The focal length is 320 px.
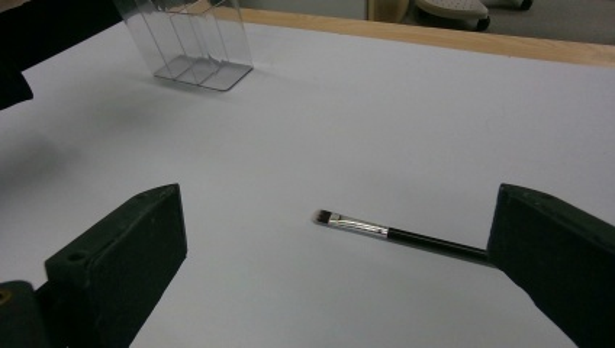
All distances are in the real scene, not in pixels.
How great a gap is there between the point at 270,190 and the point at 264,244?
4.8cm

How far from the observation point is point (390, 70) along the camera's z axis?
1.137 ft

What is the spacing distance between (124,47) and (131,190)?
32.4 cm

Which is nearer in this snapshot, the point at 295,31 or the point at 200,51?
the point at 200,51

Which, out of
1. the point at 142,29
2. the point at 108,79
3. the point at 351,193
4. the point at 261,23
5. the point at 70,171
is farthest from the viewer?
the point at 261,23

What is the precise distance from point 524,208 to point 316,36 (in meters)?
0.40

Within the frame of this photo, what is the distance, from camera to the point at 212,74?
0.34 metres

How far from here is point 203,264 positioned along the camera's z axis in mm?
211

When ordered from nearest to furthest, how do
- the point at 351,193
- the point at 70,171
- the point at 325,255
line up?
the point at 325,255 → the point at 351,193 → the point at 70,171

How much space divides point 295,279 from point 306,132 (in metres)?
0.14

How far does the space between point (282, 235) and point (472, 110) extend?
206 millimetres

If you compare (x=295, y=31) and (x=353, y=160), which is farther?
(x=295, y=31)

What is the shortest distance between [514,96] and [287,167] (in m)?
0.22

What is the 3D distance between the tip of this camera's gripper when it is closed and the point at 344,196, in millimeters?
126

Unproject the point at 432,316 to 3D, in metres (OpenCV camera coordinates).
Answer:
(0.070, 0.079, 0.173)

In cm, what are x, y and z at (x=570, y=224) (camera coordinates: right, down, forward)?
(5.7, 1.1, 6.7)

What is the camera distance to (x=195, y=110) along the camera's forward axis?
33.7cm

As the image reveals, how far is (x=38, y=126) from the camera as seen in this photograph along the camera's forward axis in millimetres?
351

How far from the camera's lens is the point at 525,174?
0.23 m

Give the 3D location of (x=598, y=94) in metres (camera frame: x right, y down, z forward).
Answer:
(0.260, -0.070, 0.280)

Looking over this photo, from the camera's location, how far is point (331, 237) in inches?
8.45

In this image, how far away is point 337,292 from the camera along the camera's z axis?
18.8cm

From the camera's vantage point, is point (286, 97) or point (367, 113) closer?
point (367, 113)

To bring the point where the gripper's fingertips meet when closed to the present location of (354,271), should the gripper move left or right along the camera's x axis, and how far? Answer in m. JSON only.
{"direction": "right", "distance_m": 0.021}

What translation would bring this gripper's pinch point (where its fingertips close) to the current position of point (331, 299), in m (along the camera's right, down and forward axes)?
(0.006, 0.068, 0.073)

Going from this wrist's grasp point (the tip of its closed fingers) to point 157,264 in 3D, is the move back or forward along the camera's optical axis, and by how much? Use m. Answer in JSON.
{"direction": "back", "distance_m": 0.036}

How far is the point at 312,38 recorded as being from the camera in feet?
1.38
